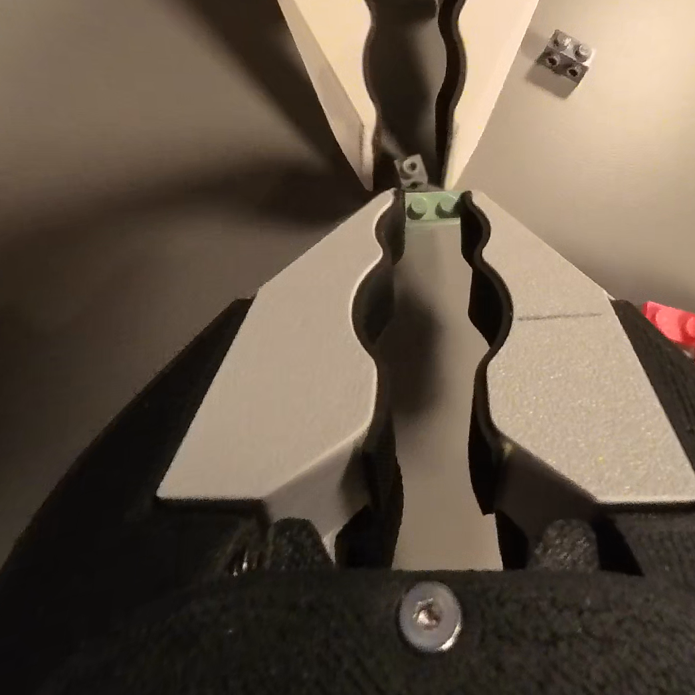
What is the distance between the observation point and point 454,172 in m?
0.150

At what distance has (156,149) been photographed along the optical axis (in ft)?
0.547

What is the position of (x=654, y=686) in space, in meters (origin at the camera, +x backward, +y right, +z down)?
(-0.048, 0.027, 0.028)

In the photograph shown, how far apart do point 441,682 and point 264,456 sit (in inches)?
1.34

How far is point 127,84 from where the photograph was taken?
170 millimetres

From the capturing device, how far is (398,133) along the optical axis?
16.2 centimetres

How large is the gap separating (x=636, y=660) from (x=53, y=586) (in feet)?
0.191

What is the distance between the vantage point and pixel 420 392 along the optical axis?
0.155 meters

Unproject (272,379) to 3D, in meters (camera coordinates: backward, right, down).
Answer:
(-0.085, -0.010, 0.004)

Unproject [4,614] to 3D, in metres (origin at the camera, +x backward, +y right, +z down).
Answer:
(-0.067, -0.033, 0.025)

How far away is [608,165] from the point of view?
157 millimetres

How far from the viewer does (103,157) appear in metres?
0.168

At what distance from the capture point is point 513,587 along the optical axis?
56 mm

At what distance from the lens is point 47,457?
0.526 feet
